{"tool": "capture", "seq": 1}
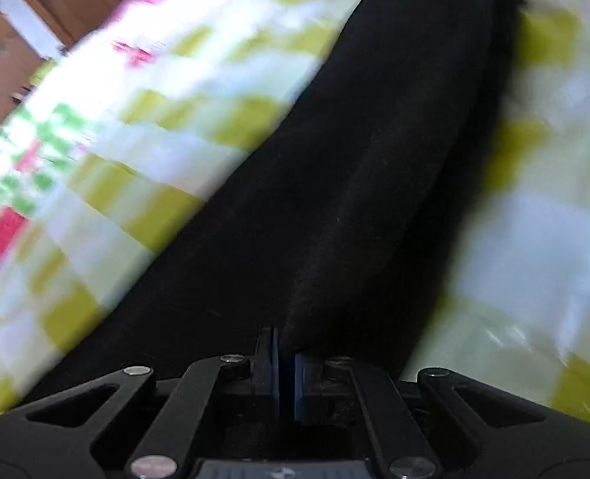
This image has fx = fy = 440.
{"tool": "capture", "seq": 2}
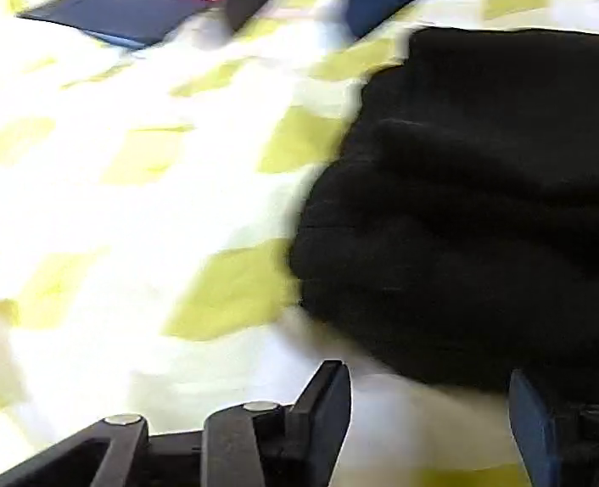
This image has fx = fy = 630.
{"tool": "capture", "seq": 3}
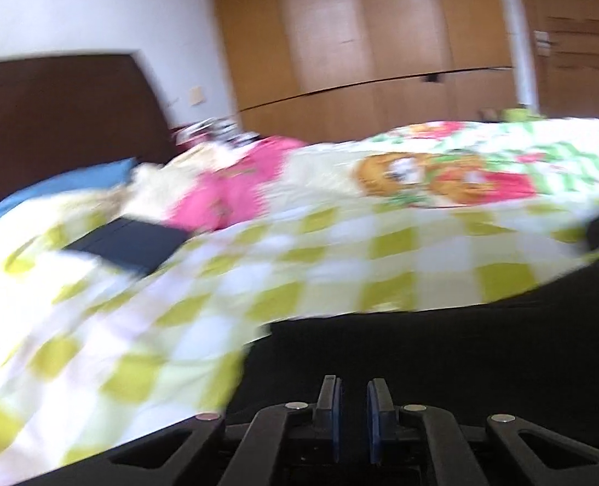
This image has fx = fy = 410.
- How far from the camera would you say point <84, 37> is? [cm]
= 115
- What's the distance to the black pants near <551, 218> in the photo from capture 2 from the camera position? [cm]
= 17
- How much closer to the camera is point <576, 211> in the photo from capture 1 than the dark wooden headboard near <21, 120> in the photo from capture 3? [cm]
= 64
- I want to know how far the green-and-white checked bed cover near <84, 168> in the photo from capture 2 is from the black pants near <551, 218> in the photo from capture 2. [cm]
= 29
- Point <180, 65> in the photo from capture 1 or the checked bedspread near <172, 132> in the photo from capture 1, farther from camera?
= point <180, 65> in the photo from capture 1
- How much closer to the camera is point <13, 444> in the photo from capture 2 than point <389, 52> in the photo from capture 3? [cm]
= 186
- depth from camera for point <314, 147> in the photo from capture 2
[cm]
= 32
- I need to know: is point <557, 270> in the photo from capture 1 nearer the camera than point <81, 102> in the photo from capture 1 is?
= yes
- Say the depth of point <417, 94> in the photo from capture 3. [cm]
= 212
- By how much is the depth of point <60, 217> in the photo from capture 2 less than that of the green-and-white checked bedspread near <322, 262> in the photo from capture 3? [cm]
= 11
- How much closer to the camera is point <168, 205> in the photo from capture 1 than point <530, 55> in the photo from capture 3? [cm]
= 197
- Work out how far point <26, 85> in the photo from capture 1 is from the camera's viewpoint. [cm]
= 184
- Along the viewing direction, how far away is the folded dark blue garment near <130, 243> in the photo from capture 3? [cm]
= 64
